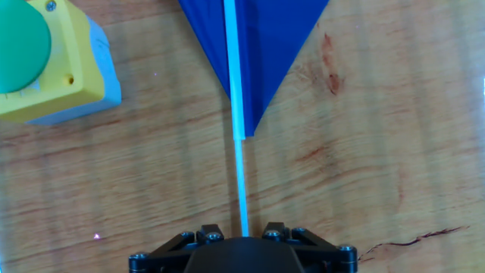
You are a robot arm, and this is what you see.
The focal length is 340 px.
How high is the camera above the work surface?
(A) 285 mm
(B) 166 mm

(A) 285 mm

